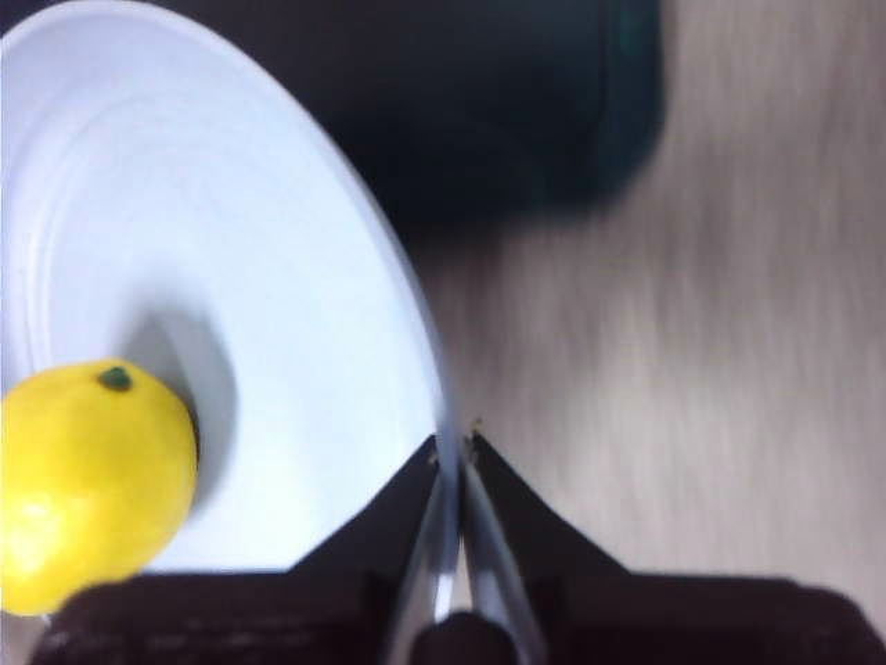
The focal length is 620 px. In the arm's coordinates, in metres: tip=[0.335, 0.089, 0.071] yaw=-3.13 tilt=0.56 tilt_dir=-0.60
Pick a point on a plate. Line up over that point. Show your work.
Plate: pixel (417, 333)
Going straight down, the gripper lands at: (558, 421)
Gap right in the picture ≈ -0.015 m
Gap up in the picture ≈ 0.027 m
Picture right, in the arm's axes = (cos(yaw), sin(yaw)) = (cos(-3.13), sin(-3.13)) = (-1.000, -0.012)
Picture up, in the arm's axes = (-sin(yaw), cos(yaw)) = (0.012, -1.000)
Move = gap right × picture right + gap up × picture up = -0.015 × (-1.000, -0.012) + 0.027 × (0.012, -1.000) = (0.015, -0.027) m
Goal = tip + move = (0.335, 0.089) + (0.015, -0.027) = (0.350, 0.062) m
Distance to move = √(0.015² + (-0.027)²) = 0.031 m
Already lined up (within 0.02 m)? 0.031 ≥ 0.02, so no
